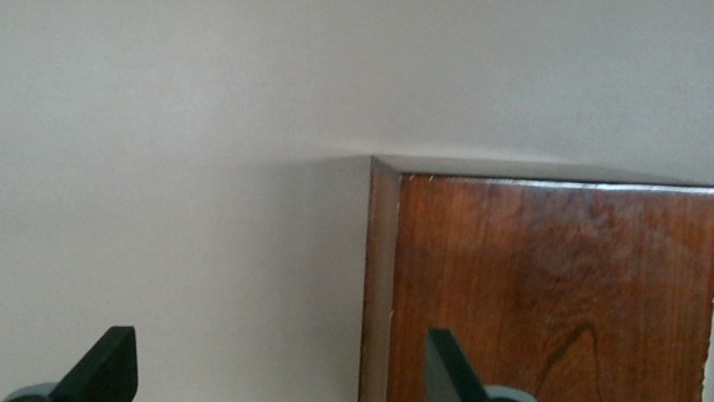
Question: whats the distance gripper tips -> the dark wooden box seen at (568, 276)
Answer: About 312 mm.

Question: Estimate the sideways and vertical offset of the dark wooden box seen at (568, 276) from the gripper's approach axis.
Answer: Right 214 mm, then down 43 mm.

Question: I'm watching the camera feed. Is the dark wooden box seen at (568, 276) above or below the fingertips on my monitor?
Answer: Above.

